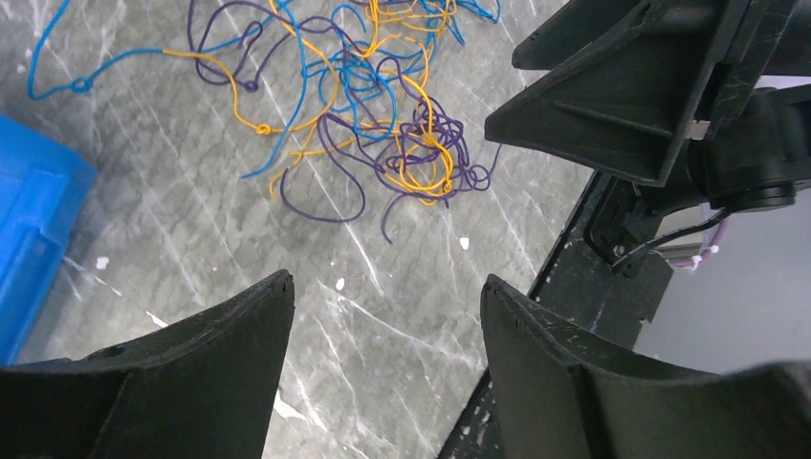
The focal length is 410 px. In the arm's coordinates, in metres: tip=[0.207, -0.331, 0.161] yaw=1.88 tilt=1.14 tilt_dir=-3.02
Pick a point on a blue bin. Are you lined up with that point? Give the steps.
Blue bin: pixel (46, 174)
Going straight down, the gripper lands at: (312, 300)
Offset right in the image ~ -0.137 m
Offset up in the image ~ 0.049 m
Image right, in the arm's axes = (cos(yaw), sin(yaw)) = (cos(1.88), sin(1.88)) = (-0.304, 0.953)
Image up, in the arm's axes = (-sin(yaw), cos(yaw)) = (-0.953, -0.304)
Move = offset right * image right + offset up * image up = -0.137 * (-0.304, 0.953) + 0.049 * (-0.953, -0.304) = (-0.005, -0.145) m
Target = tip + move = (0.207, -0.331) + (-0.005, -0.145) = (0.202, -0.476) m
Distance to move = sqrt((-0.005)**2 + (-0.145)**2) = 0.145 m
Lined up (within 0.02 m)? 0.145 >= 0.02, so no
